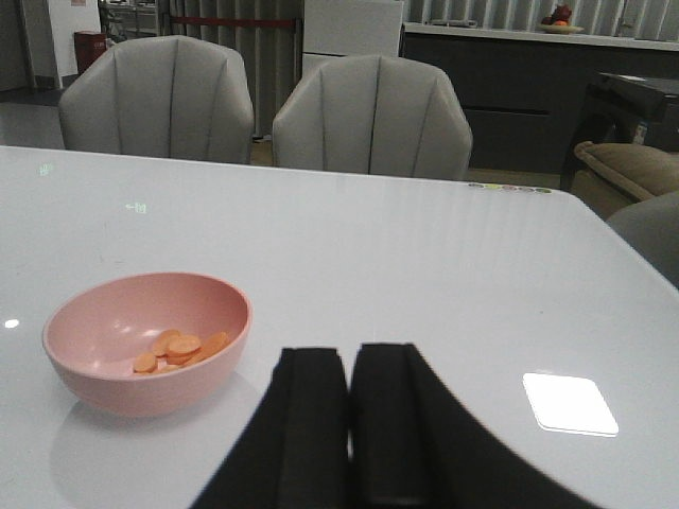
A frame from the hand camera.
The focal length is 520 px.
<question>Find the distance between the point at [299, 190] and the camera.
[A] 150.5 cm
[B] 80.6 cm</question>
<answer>B</answer>
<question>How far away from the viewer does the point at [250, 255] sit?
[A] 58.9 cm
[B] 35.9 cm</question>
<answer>A</answer>
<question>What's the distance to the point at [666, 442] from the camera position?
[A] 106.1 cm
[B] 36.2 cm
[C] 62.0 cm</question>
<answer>B</answer>
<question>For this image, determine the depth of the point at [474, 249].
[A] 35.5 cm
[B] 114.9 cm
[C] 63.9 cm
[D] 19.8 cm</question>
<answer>C</answer>
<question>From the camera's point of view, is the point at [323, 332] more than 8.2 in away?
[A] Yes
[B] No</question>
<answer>A</answer>
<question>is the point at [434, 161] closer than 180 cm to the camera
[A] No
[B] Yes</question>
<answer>B</answer>
